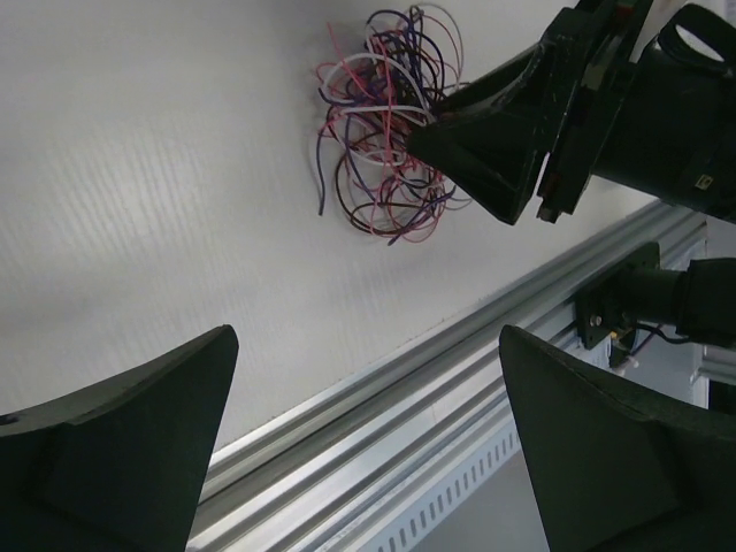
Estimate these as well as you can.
Pixel (x=222, y=21) is at a depth of 231 mm.
The camera is separated from pixel (x=661, y=452) by 65 mm.
Measured from the camera, pixel (x=286, y=311) is 272 mm away.
The range from the camera to pixel (x=597, y=188) is 483 mm.
Measured in 3D, the distance from pixel (x=324, y=496) to pixel (x=222, y=21) is 296 mm.
From where the picture was taken, pixel (x=137, y=193) is about 217 mm away.
